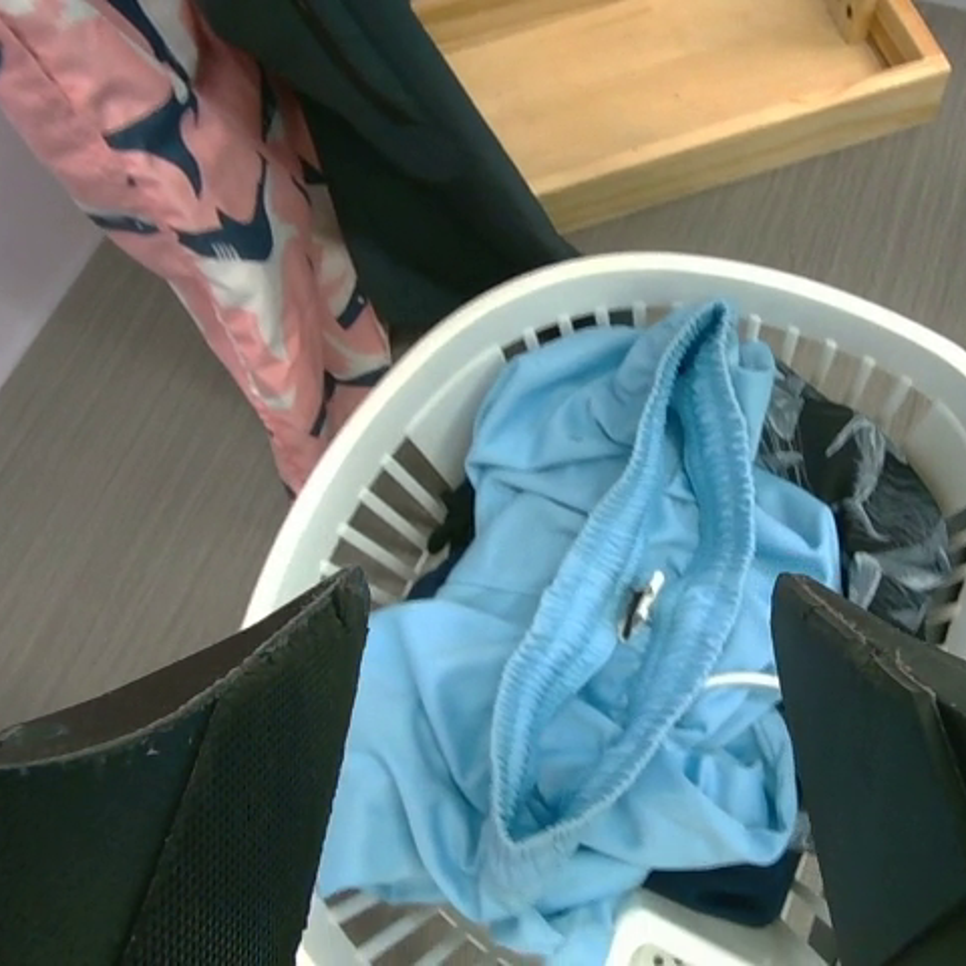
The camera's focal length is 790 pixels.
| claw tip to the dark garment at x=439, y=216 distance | 43 cm |
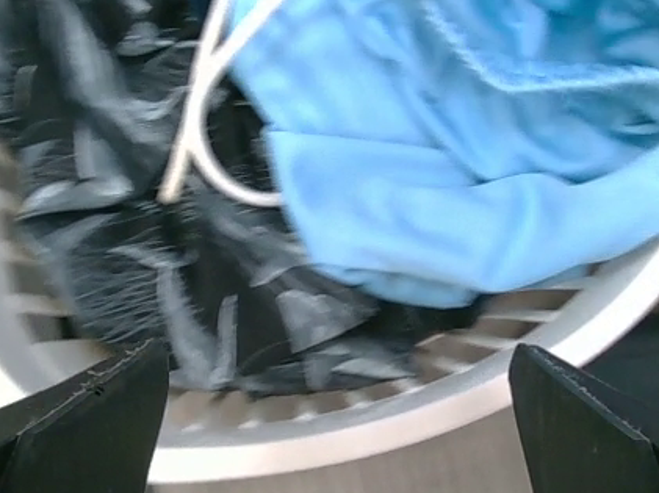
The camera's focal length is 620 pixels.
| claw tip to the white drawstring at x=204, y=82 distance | 20 cm |
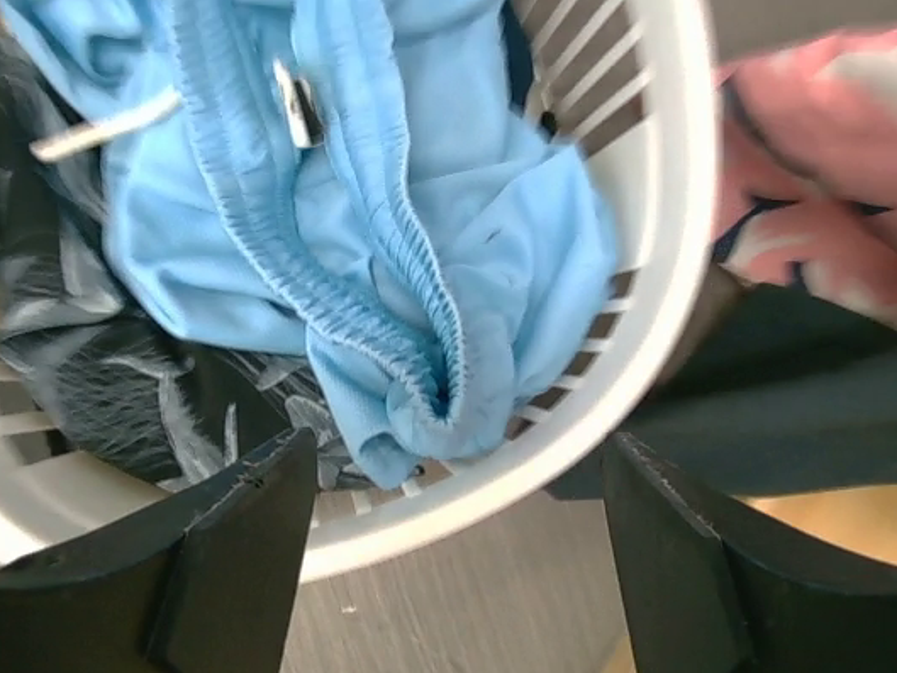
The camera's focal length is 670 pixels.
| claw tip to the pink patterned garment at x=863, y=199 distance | 28 cm |
